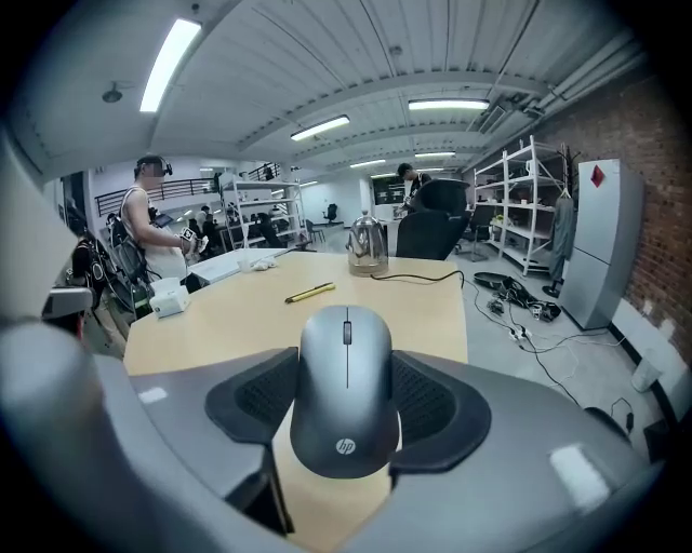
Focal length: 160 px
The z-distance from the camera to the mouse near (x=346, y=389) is 0.09 metres.
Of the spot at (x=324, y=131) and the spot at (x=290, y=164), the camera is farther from the spot at (x=290, y=164).
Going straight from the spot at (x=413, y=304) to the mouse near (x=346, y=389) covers 0.35 metres.
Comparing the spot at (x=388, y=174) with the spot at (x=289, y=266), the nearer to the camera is the spot at (x=289, y=266).
